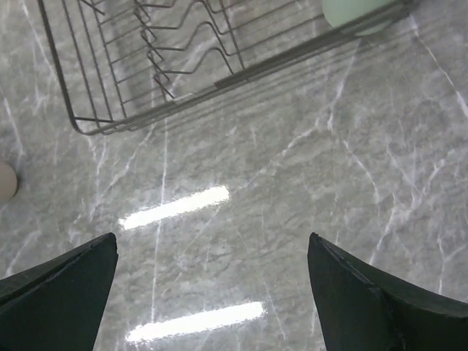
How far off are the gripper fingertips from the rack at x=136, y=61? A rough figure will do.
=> 41 centimeters
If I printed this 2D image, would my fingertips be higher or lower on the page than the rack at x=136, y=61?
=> lower
